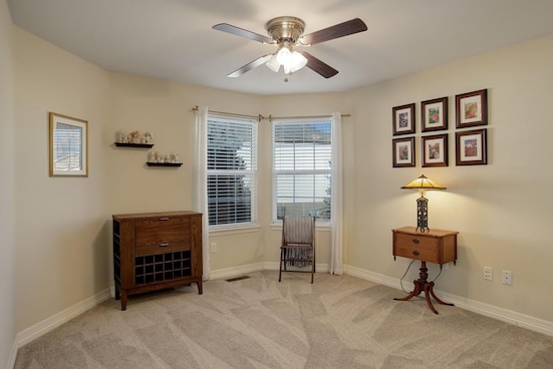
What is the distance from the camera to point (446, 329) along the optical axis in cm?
286

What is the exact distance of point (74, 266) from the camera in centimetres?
304

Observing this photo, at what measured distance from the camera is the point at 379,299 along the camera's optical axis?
354cm

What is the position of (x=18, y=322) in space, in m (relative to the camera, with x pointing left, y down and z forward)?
(1.96, 1.05, 2.45)

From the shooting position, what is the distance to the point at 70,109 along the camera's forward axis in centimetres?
298

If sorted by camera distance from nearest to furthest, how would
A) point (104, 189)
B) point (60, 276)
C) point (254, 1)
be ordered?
1. point (254, 1)
2. point (60, 276)
3. point (104, 189)

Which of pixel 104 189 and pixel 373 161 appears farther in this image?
pixel 373 161

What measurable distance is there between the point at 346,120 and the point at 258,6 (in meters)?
2.46

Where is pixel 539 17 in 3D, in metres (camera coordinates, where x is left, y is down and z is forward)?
(-1.89, -1.21, 2.51)

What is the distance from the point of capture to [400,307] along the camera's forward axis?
331 cm

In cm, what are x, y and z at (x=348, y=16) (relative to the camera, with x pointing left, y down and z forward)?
(-52, -121, 244)

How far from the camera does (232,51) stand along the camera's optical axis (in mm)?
3008

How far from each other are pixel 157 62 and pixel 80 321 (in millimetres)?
2502

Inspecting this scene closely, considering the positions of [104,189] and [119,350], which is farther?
[104,189]

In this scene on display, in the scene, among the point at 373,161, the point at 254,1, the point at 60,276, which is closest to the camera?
the point at 254,1

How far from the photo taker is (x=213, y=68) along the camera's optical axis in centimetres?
346

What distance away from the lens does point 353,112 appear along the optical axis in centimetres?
439

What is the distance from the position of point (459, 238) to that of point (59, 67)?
404cm

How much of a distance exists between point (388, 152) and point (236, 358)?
2812mm

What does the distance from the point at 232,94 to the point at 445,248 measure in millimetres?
3016

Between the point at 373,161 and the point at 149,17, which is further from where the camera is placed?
the point at 373,161

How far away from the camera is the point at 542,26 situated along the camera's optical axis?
2.65 metres

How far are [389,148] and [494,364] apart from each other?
2.33 meters
